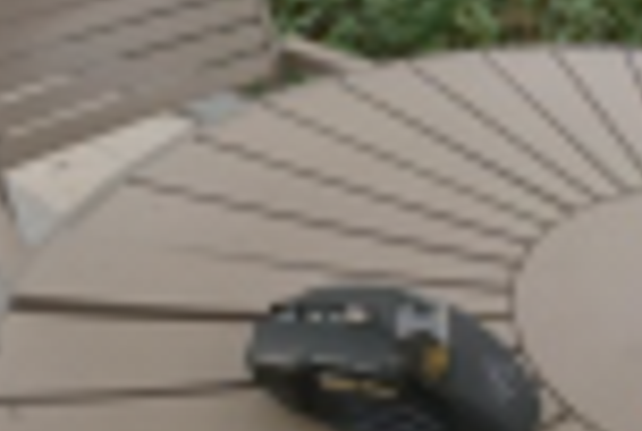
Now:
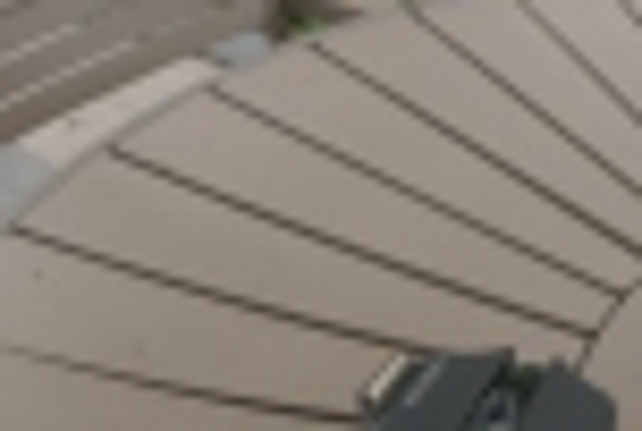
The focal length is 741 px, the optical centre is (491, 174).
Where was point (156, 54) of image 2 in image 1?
[175, 94]
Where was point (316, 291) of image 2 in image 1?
[353, 218]
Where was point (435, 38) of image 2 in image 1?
[425, 81]
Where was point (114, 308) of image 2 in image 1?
[212, 224]
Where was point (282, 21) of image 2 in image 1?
[277, 77]
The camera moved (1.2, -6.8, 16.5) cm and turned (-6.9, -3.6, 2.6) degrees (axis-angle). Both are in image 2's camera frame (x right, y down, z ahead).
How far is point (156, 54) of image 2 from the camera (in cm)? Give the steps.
Match in image 1: (175, 94)
Lens distortion: too large to triangulate
Estimated depth: about 82.3 cm
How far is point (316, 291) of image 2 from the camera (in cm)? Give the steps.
Match in image 1: (353, 218)
Lens distortion: small
Corrected for the turn = (353, 218) rotated by (6.9, 3.6, -2.6) degrees = (401, 134)
Parallax in y = 134 - 291 = -157 px
Pixels from centre = 134 - 174 = -40 px
Depth = (focal length * move down - pixels from centre * move ahead) / parallax = (741 * (-6.8) - (-40) * 16.5) / (-157) = (-5038.8 - (-660)) / (-157) = -4378.8 / (-157) = 27.9 cm
